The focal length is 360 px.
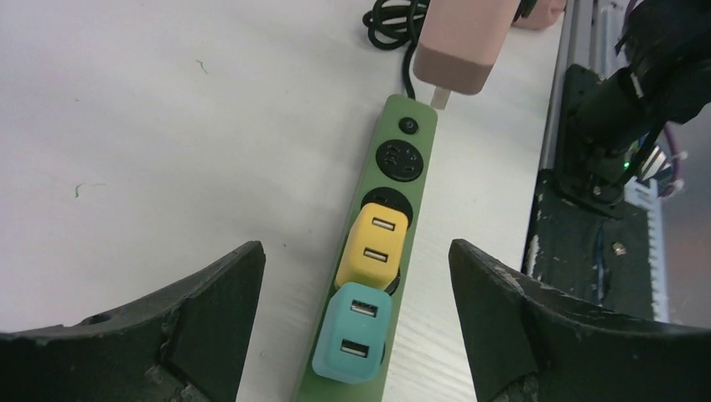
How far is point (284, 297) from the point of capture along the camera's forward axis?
0.765ft

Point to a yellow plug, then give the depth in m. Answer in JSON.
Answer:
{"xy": [374, 244], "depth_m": 0.181}

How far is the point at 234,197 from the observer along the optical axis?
0.255 metres

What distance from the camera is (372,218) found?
18.8cm

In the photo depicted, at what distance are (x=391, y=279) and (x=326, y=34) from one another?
27.3cm

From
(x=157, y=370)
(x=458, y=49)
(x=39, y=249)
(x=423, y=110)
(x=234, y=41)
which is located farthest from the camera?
(x=234, y=41)

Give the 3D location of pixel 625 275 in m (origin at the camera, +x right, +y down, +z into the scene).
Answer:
(0.225, 0.062, 0.305)

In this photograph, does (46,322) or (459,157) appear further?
(459,157)

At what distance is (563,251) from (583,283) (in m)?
0.029

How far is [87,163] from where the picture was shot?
24.1 cm

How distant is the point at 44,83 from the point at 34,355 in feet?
0.993

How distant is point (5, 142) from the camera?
23.4 cm

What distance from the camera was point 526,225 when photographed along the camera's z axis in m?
0.308

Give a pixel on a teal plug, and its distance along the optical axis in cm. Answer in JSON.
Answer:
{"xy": [352, 334], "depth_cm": 15.8}

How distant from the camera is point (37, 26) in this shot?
279 millimetres

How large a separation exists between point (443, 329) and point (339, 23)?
0.305 meters

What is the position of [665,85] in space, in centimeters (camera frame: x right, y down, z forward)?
(23.4, -9.0, 27.6)

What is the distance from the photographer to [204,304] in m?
0.092
